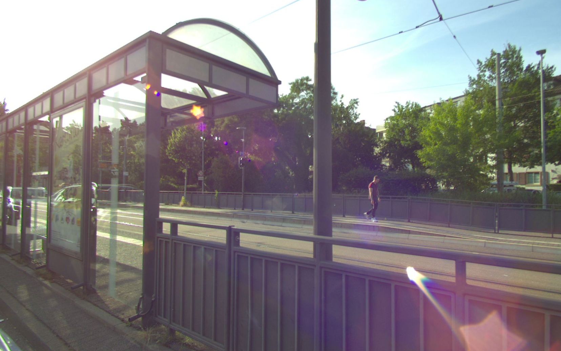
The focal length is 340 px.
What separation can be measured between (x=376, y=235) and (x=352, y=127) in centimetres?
2463

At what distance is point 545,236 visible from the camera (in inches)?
410

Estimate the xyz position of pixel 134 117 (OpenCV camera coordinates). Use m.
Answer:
(-2.93, -1.12, 6.68)

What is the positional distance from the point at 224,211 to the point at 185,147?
5.41 metres

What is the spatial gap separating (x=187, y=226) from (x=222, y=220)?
89.6 inches

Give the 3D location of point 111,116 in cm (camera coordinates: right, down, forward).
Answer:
(-177, -60, 347)

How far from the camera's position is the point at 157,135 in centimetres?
302

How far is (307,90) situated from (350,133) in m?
32.5

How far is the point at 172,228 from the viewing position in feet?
42.1

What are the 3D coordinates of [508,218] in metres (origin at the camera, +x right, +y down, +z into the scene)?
(7.41, 1.37, 11.19)

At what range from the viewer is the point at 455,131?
23.5 meters

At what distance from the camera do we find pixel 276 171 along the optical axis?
3187 cm

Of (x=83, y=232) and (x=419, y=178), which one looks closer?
(x=83, y=232)

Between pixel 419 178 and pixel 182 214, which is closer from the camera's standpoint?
pixel 182 214

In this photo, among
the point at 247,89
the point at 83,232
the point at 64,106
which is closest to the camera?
the point at 247,89

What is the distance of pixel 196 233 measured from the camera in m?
11.5

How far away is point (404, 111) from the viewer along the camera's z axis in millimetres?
32793

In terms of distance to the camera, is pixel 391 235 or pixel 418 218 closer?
pixel 391 235

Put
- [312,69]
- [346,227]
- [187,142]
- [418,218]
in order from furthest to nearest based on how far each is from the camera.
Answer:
1. [187,142]
2. [418,218]
3. [346,227]
4. [312,69]

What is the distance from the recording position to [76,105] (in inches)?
160

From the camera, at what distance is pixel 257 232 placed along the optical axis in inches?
467

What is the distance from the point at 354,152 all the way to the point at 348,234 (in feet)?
70.5

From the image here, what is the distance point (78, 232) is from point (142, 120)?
24.3 feet
